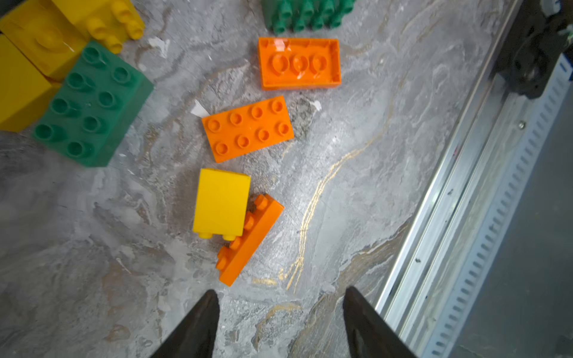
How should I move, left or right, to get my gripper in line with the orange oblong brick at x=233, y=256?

Hmm, left.

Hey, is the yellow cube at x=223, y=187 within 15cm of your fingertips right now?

Yes

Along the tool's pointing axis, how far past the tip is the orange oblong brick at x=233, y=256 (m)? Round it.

0.04m more.

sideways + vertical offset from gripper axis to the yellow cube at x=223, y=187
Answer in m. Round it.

The gripper should go 0.04m to the left and 0.03m up.

